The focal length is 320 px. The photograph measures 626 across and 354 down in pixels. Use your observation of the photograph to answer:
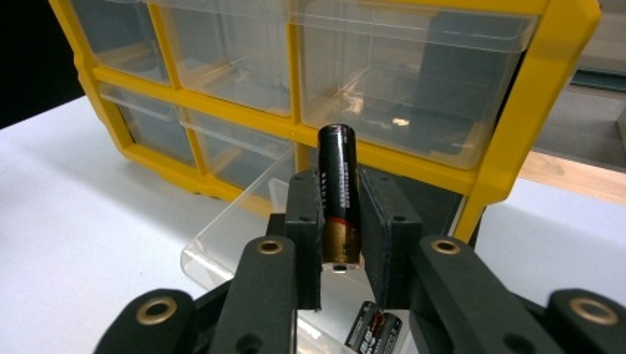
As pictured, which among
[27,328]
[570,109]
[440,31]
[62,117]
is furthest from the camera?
[570,109]

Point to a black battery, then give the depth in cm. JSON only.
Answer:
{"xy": [340, 192], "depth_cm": 8.5}

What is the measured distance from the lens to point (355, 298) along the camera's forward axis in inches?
9.68

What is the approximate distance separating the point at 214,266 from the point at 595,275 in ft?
0.965

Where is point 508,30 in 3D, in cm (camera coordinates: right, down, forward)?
(7.7, -5.8, 12.6)

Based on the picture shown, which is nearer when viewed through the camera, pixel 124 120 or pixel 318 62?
pixel 318 62

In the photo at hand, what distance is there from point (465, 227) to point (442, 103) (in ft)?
0.248

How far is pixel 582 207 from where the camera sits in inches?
12.35

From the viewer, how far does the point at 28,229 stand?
317 millimetres

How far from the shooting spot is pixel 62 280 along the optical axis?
27.0 cm

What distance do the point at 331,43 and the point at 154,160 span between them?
0.262 metres

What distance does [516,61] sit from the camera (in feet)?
0.451

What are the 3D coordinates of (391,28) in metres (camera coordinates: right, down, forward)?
(0.036, -0.068, 0.147)

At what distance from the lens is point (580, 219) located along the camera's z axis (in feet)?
0.989

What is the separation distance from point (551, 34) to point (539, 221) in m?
0.240

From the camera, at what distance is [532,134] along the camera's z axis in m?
0.145

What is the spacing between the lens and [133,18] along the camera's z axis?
251 mm

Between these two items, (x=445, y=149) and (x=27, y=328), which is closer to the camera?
(x=445, y=149)
